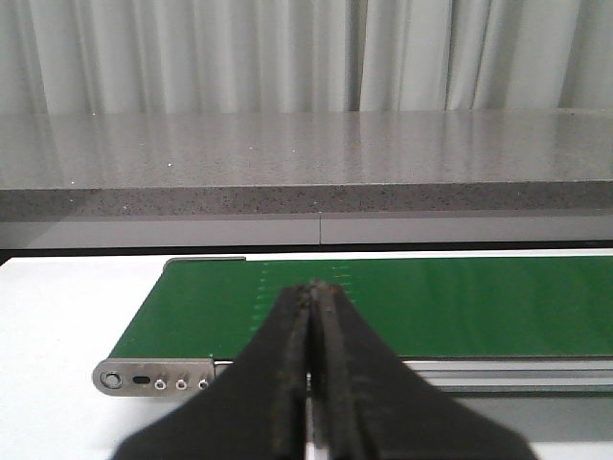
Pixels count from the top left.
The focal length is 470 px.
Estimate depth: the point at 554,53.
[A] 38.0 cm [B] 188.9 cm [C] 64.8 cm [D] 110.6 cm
[D] 110.6 cm

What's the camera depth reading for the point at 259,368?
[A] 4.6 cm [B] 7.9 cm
[B] 7.9 cm

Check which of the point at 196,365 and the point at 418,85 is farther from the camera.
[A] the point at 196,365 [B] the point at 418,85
[B] the point at 418,85

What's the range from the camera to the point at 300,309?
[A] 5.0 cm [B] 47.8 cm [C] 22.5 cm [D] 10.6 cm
[D] 10.6 cm

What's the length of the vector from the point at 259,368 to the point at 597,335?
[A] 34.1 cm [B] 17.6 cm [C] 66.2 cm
[A] 34.1 cm

